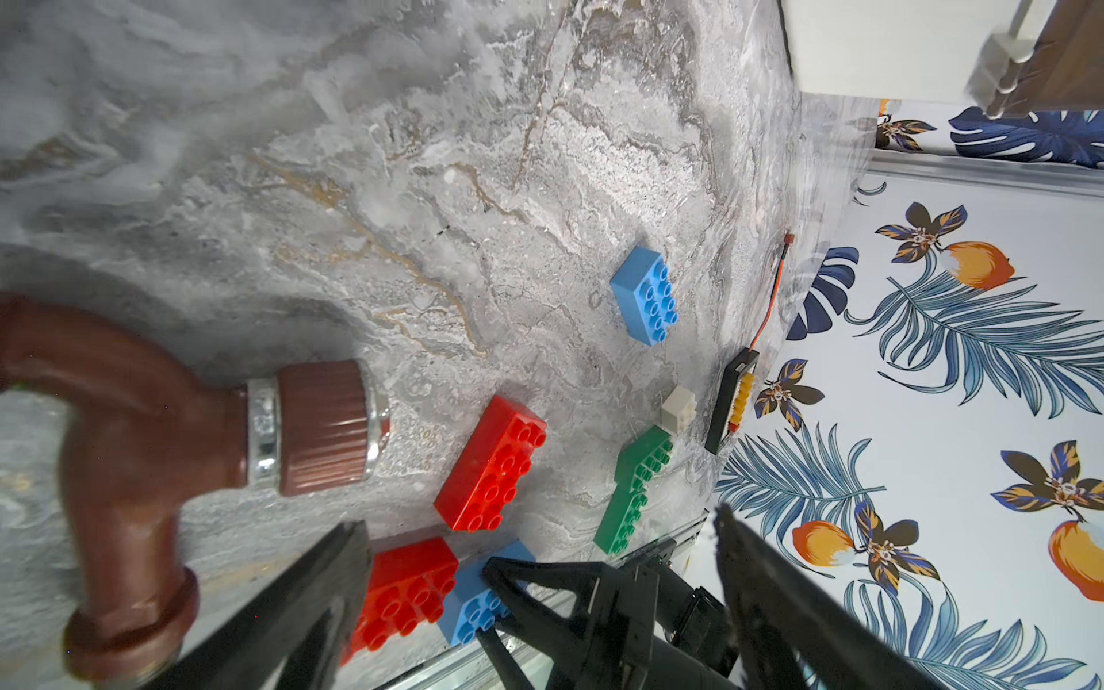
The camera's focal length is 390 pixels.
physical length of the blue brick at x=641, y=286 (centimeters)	7
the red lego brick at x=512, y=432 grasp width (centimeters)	3
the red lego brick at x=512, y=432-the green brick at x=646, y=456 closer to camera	red lego brick
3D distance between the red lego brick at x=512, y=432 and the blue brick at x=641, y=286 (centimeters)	11
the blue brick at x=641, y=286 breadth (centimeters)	4
